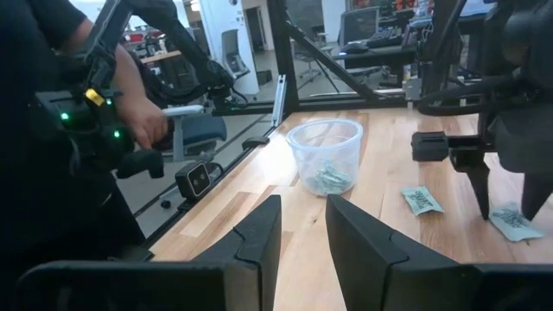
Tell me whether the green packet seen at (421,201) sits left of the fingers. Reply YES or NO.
NO
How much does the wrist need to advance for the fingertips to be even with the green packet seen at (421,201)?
8.2 inches
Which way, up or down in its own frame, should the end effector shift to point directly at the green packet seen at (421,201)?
down
